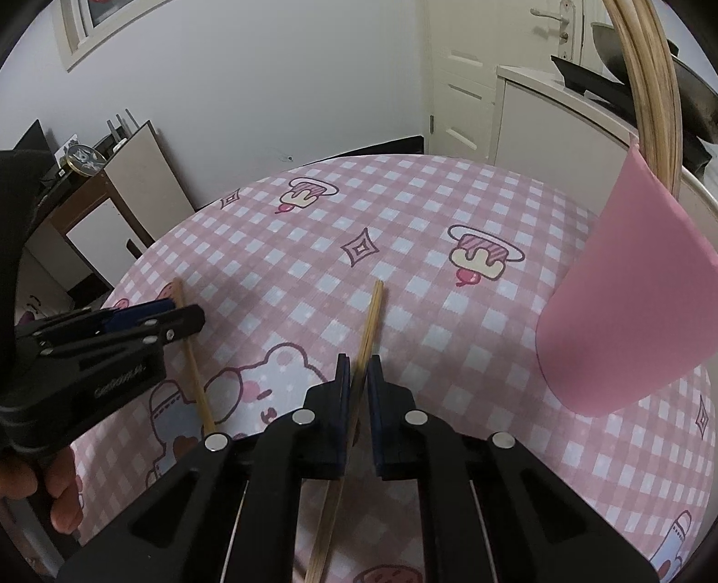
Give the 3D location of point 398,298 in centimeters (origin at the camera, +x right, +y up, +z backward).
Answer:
(2.2, -0.4, -15.7)

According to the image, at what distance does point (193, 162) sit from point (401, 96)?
1152mm

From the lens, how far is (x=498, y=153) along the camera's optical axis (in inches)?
16.33

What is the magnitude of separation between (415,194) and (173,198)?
1.25m

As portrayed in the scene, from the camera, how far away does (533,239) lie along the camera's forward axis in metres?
0.17

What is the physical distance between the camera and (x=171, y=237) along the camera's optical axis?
22.7 centimetres

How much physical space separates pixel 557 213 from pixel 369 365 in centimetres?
19.5

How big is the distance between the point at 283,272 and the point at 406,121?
1576mm

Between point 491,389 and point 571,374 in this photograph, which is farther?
point 491,389

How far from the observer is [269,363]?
14.3 cm

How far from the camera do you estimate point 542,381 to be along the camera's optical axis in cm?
11.7

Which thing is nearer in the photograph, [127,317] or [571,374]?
[571,374]

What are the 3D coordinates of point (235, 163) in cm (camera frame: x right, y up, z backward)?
(-63.9, 66.6, -126.5)

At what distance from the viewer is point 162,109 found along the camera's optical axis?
0.86 meters

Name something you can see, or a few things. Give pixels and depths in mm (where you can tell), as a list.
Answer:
- pink paper cup (631,307)
- checked pink tablecloth (402,214): 197 mm

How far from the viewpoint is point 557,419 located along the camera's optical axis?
10.3cm

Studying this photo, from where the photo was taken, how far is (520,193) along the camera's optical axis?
0.20 metres
